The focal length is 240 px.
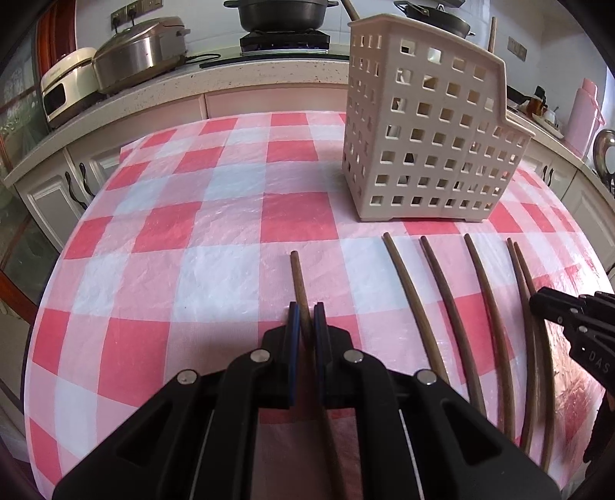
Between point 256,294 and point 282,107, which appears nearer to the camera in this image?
point 256,294

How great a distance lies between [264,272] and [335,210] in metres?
0.079

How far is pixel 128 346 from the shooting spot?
0.110 meters

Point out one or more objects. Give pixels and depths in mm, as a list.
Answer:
- table (215, 269): 150 mm
- caddy (430, 127): 116 mm

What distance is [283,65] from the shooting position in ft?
0.910

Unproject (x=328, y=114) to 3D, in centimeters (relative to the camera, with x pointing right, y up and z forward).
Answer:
(3.6, 23.3, 34.9)

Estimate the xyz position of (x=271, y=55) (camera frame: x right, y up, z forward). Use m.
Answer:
(-0.068, 0.383, 0.339)

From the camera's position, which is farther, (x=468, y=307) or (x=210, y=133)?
(x=210, y=133)

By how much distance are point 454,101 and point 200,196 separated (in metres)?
0.215

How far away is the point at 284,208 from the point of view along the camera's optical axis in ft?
0.622

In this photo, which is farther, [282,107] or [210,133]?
[282,107]

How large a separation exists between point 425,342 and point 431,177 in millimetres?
111

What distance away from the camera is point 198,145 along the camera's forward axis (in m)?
0.276

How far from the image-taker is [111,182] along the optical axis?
233 millimetres

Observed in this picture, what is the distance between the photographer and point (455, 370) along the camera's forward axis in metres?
0.106

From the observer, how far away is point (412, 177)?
0.484 ft

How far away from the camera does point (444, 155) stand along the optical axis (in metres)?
0.131

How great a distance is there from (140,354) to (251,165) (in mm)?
203
